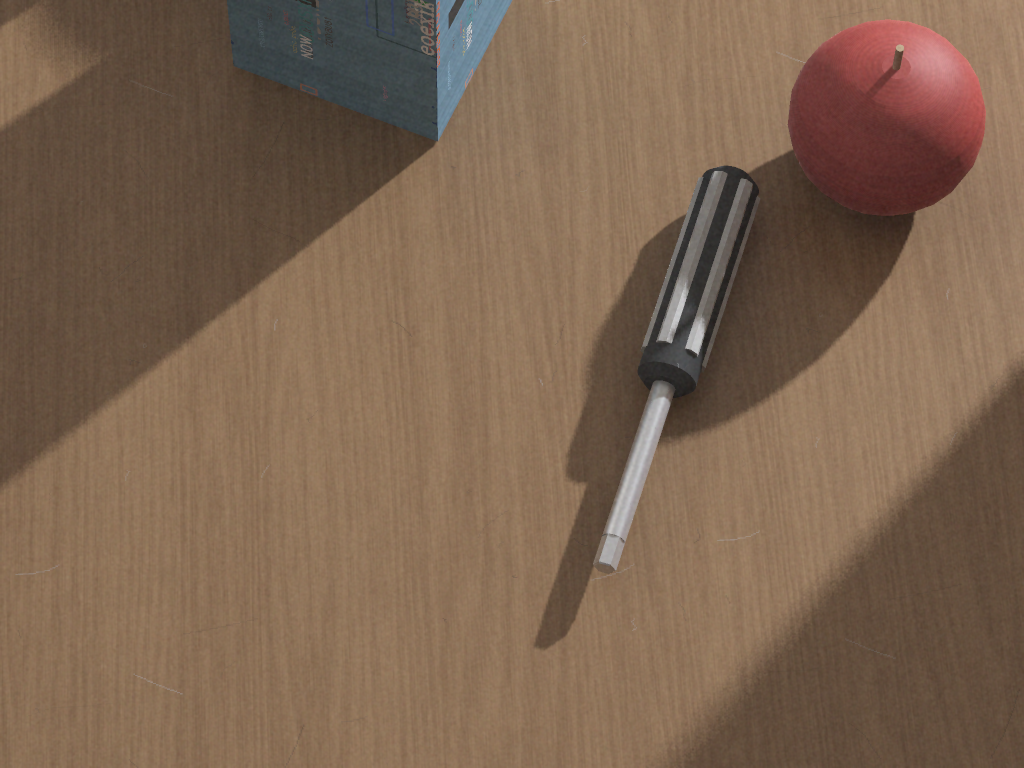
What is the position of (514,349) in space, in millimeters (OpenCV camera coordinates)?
(1, -11, 1074)

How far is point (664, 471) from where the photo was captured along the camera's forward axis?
1054 millimetres

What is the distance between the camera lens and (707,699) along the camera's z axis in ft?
3.338

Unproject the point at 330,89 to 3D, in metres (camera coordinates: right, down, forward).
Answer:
(-0.058, -0.094, 1.110)

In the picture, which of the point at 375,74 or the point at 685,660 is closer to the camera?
the point at 685,660

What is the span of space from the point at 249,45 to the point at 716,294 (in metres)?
0.173

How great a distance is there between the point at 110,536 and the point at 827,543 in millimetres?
215

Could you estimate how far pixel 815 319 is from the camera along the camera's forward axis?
1080 millimetres

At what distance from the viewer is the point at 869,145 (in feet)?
3.465

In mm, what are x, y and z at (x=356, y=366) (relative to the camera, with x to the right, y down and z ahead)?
(-48, -5, 1070)

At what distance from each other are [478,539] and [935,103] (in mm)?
192

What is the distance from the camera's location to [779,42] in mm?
1131

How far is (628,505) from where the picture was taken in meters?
1.033

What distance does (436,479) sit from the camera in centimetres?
105.2

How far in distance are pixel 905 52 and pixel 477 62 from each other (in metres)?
0.145

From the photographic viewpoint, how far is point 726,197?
1.079m

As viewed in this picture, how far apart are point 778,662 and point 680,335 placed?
0.105m

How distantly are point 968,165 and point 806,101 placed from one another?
0.054 meters

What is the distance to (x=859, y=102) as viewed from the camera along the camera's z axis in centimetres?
105.6
